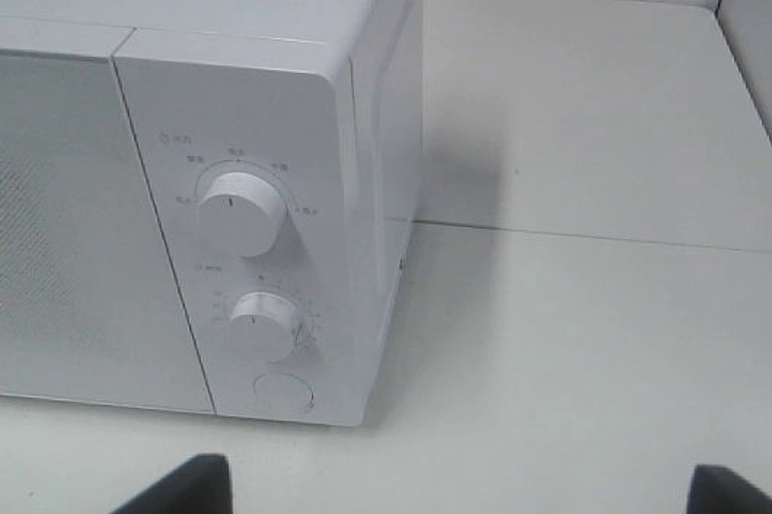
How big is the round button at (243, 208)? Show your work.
Actual size ≈ 3.8 cm
Edges: (224, 248), (259, 178)
Size in the image = √((259 − 224)² + (248 − 178)²) = 78 px
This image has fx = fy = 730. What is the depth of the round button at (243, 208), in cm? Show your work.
Depth = focal length × actual size / size in the image = 730 × 3.8 / 78 = 35.6 cm
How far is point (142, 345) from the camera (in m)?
0.419
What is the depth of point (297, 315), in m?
0.389
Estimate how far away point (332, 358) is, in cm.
41.4
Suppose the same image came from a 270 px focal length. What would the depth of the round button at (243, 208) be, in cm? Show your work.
Depth = focal length × actual size / size in the image = 270 × 3.8 / 78 = 13.2 cm
